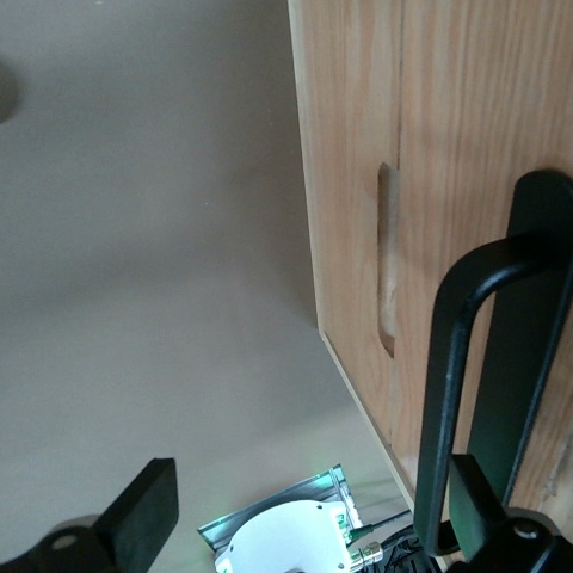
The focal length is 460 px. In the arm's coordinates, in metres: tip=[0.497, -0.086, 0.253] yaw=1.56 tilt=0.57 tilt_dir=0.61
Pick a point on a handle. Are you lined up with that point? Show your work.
Handle: pixel (530, 265)
Going straight down, the gripper lands at: (210, 183)
Gap right in the picture ≈ 0.064 m
Gap up in the picture ≈ 0.067 m (as if seen from straight overhead; perspective puts the point's pixel below the landing spot)
Picture right, in the arm's axes = (cos(yaw), sin(yaw)) = (cos(1.56), sin(1.56)) = (0.011, 1.000)
Picture up, in the arm's axes = (-sin(yaw), cos(yaw)) = (-1.000, 0.011)
Move = gap right × picture right + gap up × picture up = 0.064 × (0.011, 1.000) + 0.067 × (-1.000, 0.011) = (-0.066, 0.065) m
Goal = tip + move = (0.497, -0.086) + (-0.066, 0.065) = (0.431, -0.021) m
Distance to move = √((-0.066)² + 0.065²) = 0.093 m
Lined up (within 0.02 m)? 0.093 ≥ 0.02, so no
